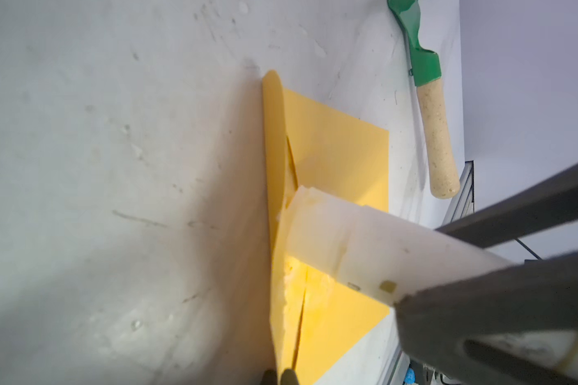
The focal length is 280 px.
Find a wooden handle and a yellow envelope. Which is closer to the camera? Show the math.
Wooden handle: at (445, 182), depth ~ 22.7 cm
Yellow envelope: at (327, 151), depth ~ 11.9 cm
Comparison: 11.9 < 22.7
Answer: yellow envelope
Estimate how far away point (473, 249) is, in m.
0.075
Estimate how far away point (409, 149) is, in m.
0.218
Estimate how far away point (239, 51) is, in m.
0.082
